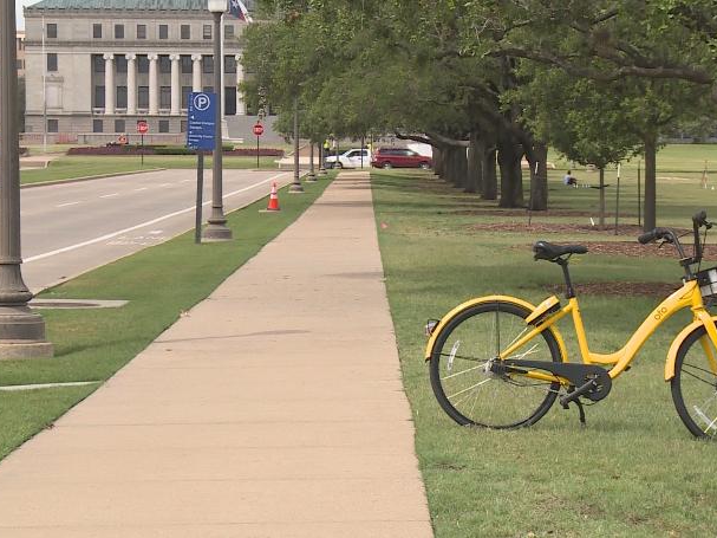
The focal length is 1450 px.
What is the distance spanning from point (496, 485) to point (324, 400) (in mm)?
3042

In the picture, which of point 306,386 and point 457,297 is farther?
point 457,297

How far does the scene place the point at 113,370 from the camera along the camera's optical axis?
38.1ft

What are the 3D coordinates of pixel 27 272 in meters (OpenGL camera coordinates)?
(-5.14, -0.06, -22.59)

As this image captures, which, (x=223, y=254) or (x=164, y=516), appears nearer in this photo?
(x=164, y=516)

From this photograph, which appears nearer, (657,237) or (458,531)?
(458,531)

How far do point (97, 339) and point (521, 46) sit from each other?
859cm

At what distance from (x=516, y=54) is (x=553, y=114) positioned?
47.9 feet

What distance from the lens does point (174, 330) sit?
14.3m

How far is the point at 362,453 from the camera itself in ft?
26.7

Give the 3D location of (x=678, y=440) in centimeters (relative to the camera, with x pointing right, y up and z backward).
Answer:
(186, -99, -835)

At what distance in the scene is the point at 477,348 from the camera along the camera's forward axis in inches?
342

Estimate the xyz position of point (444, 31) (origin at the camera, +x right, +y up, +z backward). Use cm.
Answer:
(113, 310, -1887)

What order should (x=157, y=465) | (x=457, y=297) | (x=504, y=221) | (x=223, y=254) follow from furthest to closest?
1. (x=504, y=221)
2. (x=223, y=254)
3. (x=457, y=297)
4. (x=157, y=465)

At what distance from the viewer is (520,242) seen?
29473 millimetres

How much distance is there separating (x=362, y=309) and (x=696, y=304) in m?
8.44

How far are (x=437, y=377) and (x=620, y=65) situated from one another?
30.9 feet

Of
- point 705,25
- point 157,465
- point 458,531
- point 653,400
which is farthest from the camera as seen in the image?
point 705,25

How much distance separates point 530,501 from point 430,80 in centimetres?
2997

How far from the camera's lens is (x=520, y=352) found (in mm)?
8546

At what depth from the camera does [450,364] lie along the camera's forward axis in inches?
341

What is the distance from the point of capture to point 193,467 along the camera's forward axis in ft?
25.8

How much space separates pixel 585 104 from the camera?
2820 centimetres
